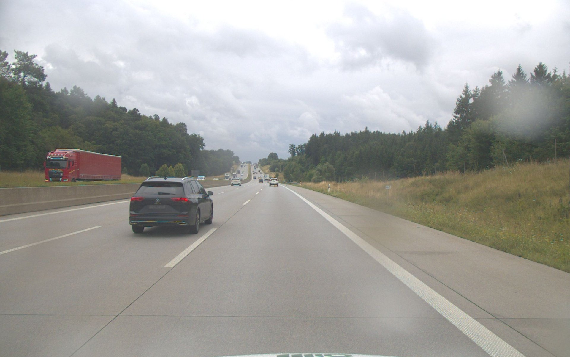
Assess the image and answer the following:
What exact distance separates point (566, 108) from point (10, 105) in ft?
248

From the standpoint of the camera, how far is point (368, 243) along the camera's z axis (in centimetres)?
1141

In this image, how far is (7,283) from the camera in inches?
264

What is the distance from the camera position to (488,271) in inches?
319

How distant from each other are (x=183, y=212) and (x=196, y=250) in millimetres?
1004

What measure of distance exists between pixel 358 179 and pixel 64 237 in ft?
159

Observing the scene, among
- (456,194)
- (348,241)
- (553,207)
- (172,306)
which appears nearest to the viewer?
(172,306)

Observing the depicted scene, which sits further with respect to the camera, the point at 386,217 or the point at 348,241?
the point at 386,217

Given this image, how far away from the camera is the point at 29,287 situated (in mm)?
6536

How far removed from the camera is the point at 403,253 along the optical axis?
9.94 meters

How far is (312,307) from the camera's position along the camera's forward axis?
18.8ft

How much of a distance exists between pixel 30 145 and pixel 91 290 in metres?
83.3

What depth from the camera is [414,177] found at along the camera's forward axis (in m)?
41.4

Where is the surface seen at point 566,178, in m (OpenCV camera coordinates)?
(12.27, 0.10, 21.26)

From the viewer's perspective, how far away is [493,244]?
1125 cm

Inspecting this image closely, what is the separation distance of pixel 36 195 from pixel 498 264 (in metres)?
18.9

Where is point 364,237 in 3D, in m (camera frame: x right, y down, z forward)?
(1.96, 1.54, 12.56)

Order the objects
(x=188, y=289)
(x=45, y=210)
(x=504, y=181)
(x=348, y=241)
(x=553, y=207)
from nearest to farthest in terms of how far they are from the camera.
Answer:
(x=188, y=289)
(x=348, y=241)
(x=553, y=207)
(x=45, y=210)
(x=504, y=181)

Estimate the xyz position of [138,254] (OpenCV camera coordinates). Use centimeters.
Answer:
(-298, 149, 946)

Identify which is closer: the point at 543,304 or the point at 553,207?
the point at 543,304

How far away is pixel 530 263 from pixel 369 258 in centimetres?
295

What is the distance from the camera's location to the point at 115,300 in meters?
5.98

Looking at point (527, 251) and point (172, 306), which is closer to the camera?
point (172, 306)
